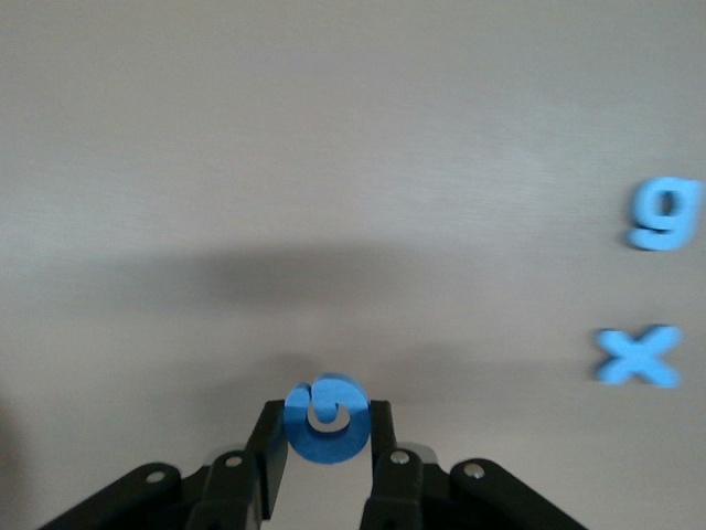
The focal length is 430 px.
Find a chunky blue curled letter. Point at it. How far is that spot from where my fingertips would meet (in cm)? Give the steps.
Where the fingertips would meet: at (327, 422), depth ≈ 16.4 cm
Chunky blue curled letter: at (332, 391), depth ≈ 14.9 cm
Forward = object depth − fingertip depth = 14.9 − 16.4 = -1.5 cm
Right of the fingertips ≈ 0.3 cm
Down from the fingertips ≈ -1.6 cm
Straight-line distance = √(forward² + right² + down²) = √((-1.5)² + 0.3² + (-1.6)²) = 2.2 cm
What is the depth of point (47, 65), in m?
0.207
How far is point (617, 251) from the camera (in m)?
0.197
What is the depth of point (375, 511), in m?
0.088
